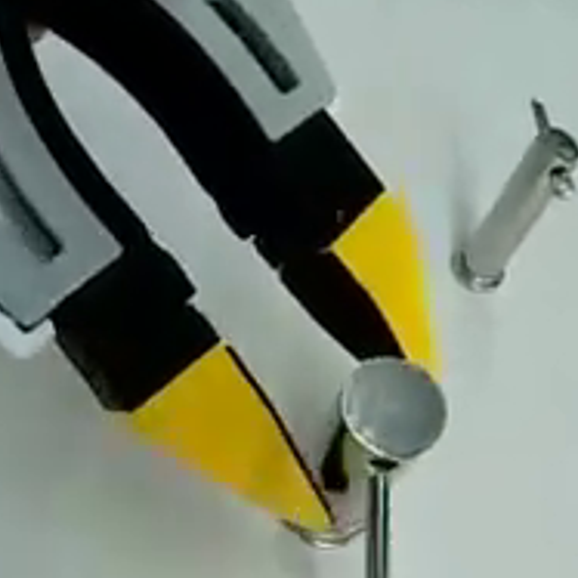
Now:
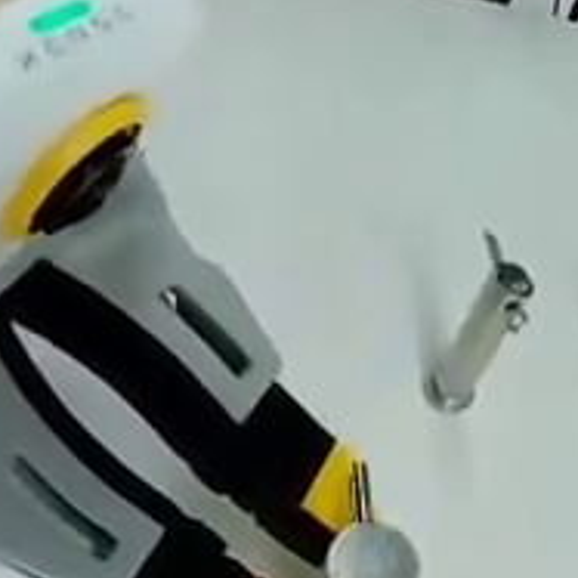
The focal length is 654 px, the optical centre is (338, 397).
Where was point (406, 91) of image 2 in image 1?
out of view
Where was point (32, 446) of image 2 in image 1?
moved
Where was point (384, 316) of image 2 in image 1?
[415, 188]
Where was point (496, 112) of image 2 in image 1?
[541, 16]
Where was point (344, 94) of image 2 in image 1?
out of view
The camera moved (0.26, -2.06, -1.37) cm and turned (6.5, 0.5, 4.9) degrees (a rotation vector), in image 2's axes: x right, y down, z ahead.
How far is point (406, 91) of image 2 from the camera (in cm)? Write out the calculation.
In image 1: out of view, so can't triangulate
Depth ≈ 33.7 cm
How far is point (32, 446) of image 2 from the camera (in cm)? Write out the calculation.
In image 1: it moved, so can't triangulate
Depth ≈ 11.4 cm
